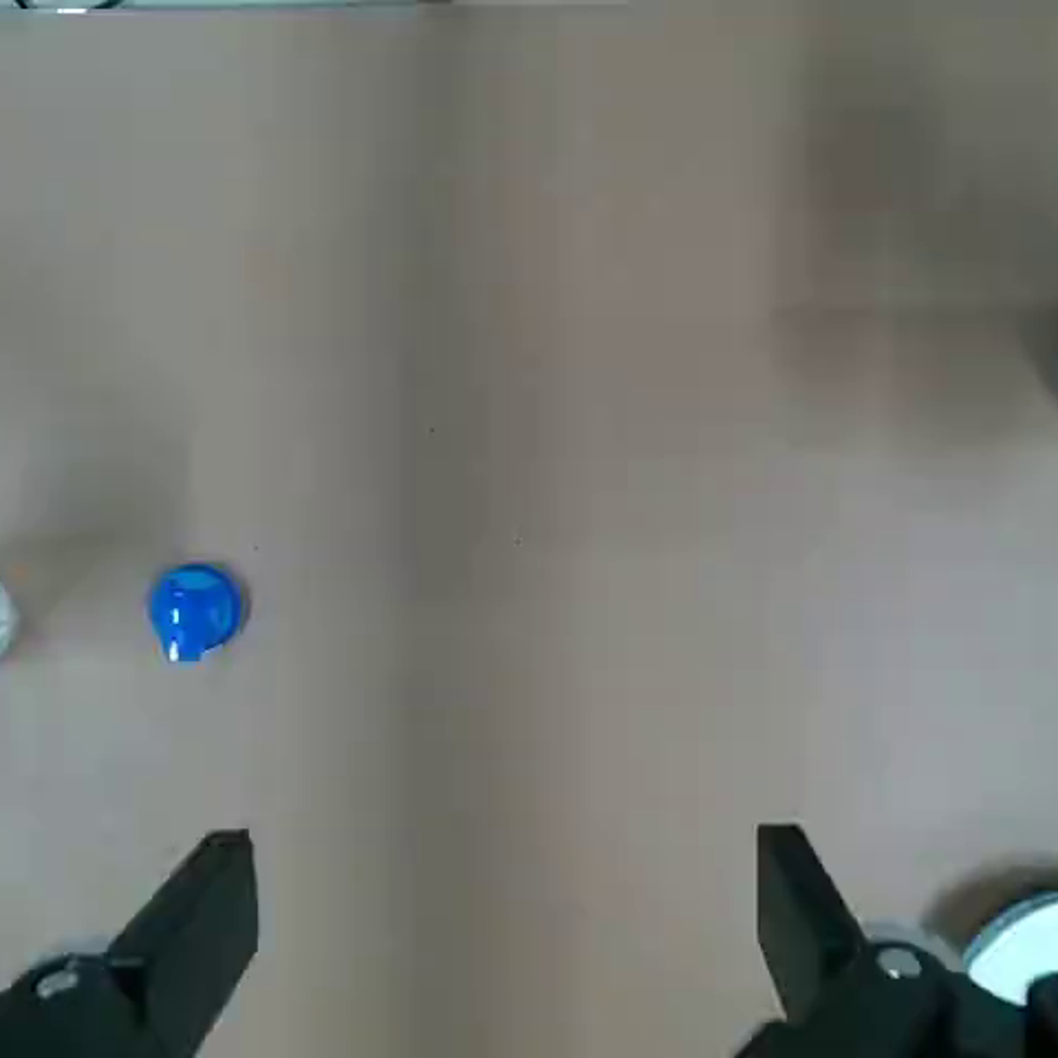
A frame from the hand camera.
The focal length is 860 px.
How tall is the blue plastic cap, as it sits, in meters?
0.027 metres

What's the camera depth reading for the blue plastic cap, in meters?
0.603 metres

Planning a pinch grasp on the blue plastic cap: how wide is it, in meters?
0.063 metres

